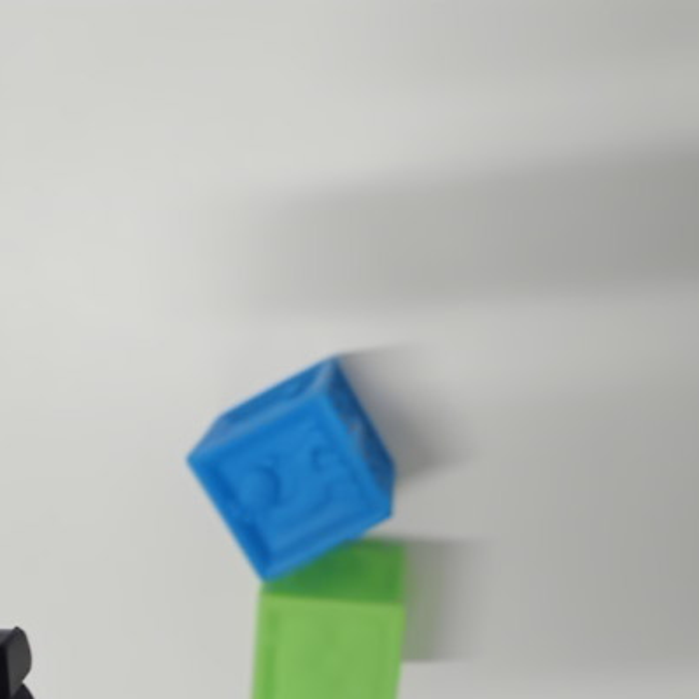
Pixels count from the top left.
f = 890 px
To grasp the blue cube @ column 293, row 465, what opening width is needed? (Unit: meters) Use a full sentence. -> Edge to edge, the blue cube @ column 293, row 465 spans 0.065 m.
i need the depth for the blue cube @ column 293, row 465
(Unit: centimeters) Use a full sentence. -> The distance between the lens and the blue cube @ column 293, row 465 is 30.6 cm.
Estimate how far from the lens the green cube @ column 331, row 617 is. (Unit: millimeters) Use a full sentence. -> The distance between the lens and the green cube @ column 331, row 617 is 317 mm.
